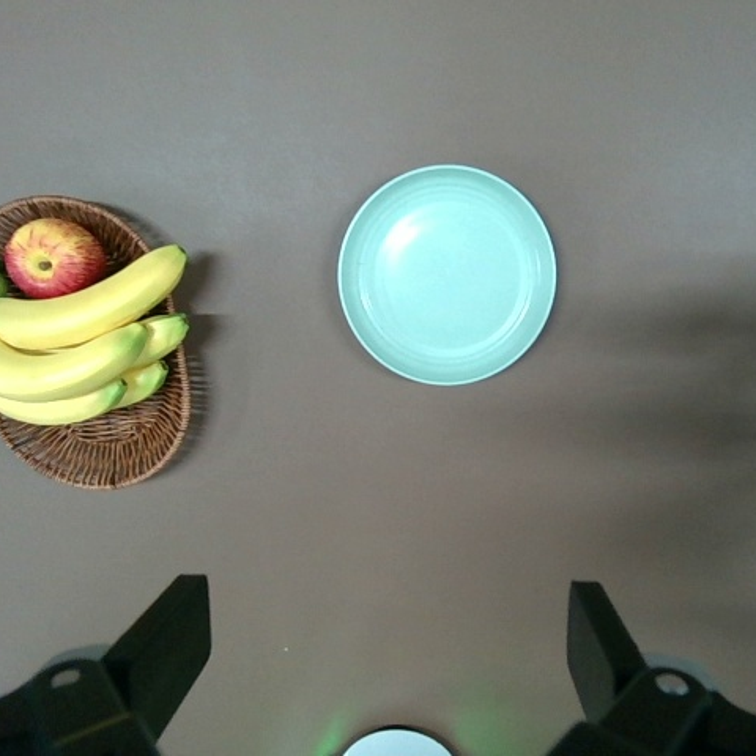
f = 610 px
> I need the actual distance from the plate near (446, 252) to the red-yellow apple near (54, 259), not the on-screen one. Measure in cm. Tell me briefly.
About 33.9cm, straight-line.
> How wide does the plate near (446, 252) measure, in cm? Answer in a sentence.
My estimate is 19.8cm.
> Which one is more distant from the lens: the red-yellow apple or the brown wicker basket? Answer in a sentence.
I think the brown wicker basket.
